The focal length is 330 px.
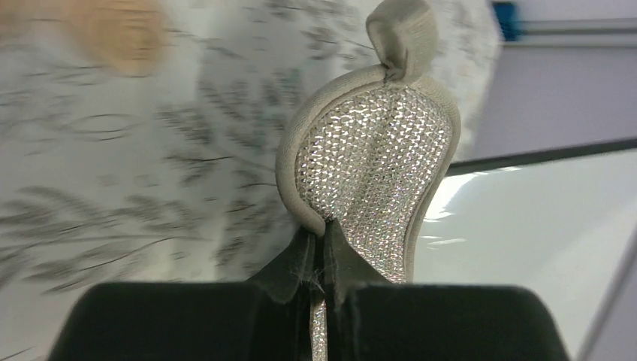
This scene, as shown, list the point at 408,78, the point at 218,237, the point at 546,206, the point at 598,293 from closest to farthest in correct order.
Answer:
the point at 408,78, the point at 218,237, the point at 546,206, the point at 598,293

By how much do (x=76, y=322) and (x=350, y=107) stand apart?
0.106 m

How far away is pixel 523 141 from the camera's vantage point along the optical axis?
484 millimetres

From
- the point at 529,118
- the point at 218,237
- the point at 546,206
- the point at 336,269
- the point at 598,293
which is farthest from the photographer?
the point at 529,118

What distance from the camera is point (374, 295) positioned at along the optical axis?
1.31 inches

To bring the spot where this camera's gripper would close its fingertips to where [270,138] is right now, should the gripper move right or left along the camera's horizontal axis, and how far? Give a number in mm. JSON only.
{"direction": "left", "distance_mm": 25}

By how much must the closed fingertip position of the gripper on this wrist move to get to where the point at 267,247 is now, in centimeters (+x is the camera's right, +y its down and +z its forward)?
(-3.0, 1.7, 3.1)

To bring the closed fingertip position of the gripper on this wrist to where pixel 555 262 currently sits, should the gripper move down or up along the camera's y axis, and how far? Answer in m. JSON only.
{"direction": "down", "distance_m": 0.029}

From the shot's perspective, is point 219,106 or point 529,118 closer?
point 219,106

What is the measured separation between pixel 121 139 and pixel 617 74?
56.7 cm

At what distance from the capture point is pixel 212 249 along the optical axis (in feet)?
0.499

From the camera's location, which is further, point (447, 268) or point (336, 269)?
point (447, 268)

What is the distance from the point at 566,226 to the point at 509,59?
40.3 centimetres

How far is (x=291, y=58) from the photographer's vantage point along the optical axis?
6.26 inches

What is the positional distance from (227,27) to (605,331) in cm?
32.3

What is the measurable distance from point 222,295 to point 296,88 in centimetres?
14.7

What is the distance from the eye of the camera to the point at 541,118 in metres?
0.471

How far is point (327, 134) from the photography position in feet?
0.402

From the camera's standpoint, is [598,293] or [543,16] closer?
[598,293]

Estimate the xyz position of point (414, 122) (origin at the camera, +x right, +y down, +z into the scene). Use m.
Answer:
(0.037, -0.025, 0.131)

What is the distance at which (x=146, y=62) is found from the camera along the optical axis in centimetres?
10.9

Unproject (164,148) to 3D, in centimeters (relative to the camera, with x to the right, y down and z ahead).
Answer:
(-5.9, -1.3, 12.2)

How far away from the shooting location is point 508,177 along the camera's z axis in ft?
0.538

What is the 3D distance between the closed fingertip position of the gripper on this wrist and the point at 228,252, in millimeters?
49

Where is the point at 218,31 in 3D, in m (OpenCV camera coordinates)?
(-0.040, -0.060, 0.126)

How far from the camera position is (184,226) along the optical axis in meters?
0.137

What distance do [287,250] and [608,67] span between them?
0.538 metres
